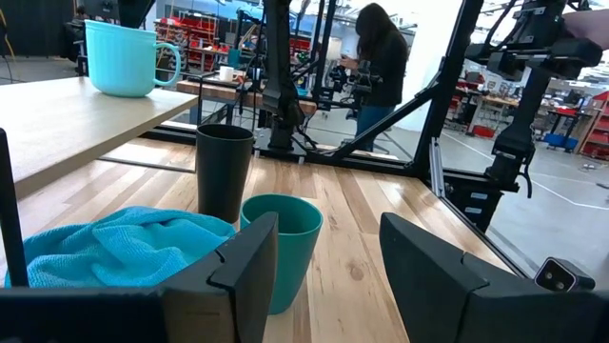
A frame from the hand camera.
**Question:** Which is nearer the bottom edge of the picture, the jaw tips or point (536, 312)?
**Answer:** Point (536, 312) is closer to the bottom edge than the jaw tips.

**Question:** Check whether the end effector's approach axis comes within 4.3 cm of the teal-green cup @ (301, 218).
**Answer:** no

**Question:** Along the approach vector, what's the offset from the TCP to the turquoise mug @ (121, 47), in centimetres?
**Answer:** About 33.0 cm.

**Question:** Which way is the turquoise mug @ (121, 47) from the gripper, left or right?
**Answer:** Left for the turquoise mug @ (121, 47).

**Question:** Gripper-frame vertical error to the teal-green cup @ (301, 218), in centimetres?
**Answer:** Move the gripper 9.9 cm down.

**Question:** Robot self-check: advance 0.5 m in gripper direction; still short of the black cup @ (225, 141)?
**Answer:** no

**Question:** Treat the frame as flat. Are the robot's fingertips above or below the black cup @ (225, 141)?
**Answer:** The robot's fingertips appear below the black cup @ (225, 141) in the frame.

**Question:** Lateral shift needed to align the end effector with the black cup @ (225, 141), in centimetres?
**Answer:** About 11.3 cm to the left, I think.

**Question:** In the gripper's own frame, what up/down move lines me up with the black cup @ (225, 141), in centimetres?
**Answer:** The TCP, moving up or down in the end effector's frame to center on the black cup @ (225, 141), needs to go 3.8 cm down.

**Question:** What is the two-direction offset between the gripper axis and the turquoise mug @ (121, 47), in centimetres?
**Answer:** Go 25.1 cm to the left and 7.5 cm up.

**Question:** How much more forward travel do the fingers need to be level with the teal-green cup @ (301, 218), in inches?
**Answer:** Still 7.5 in.

